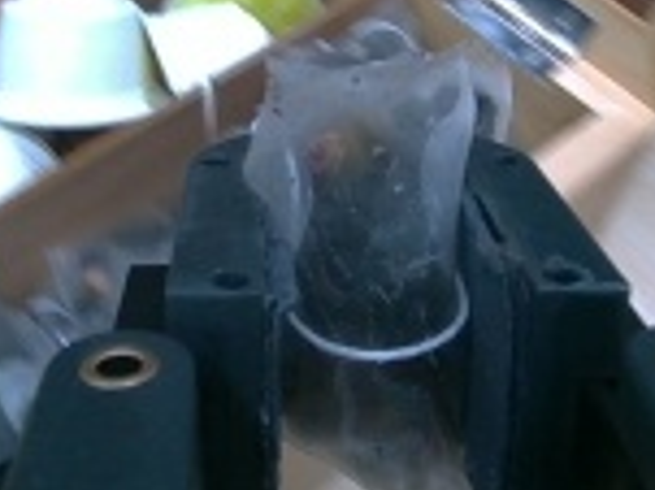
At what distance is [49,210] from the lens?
21.9 centimetres

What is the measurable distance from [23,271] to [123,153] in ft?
0.120

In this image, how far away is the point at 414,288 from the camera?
0.295 feet

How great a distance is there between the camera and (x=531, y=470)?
0.267ft

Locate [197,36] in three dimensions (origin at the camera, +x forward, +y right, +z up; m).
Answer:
(0.252, -0.036, 0.057)

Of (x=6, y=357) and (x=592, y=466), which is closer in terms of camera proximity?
(x=592, y=466)

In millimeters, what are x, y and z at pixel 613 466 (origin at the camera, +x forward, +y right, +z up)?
(78, 22, -17)

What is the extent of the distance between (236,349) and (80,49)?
184 millimetres

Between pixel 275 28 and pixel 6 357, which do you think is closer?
pixel 6 357

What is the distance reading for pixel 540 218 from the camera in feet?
0.282

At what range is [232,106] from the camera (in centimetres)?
24.0

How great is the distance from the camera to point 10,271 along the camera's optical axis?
221 millimetres

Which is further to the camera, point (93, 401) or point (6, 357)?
point (6, 357)

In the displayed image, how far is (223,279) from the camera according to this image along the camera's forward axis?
78mm

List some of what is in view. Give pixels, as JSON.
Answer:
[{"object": "clear tea bag", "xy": [366, 253]}]

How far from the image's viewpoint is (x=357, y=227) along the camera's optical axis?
0.091m

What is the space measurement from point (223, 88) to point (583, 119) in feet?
0.295

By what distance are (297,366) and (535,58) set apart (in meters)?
0.173
